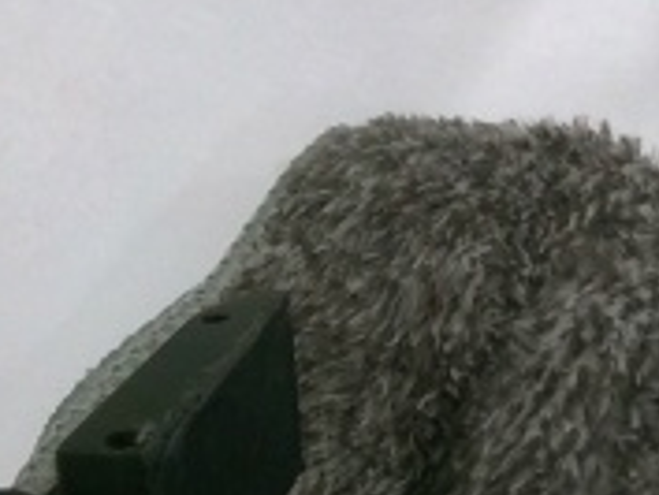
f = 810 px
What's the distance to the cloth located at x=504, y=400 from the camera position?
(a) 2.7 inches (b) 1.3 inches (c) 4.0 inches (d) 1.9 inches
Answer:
c
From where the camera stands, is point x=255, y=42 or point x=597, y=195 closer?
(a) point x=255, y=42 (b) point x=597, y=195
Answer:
b
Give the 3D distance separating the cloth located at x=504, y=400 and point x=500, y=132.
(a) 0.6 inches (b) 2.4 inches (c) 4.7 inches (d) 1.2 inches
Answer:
b
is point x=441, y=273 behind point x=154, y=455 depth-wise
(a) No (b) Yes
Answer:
b
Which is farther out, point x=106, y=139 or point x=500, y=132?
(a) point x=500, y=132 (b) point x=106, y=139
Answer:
b
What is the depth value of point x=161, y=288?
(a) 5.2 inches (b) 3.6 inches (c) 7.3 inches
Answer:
c
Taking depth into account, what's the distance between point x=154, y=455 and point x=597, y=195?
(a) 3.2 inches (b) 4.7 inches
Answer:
a
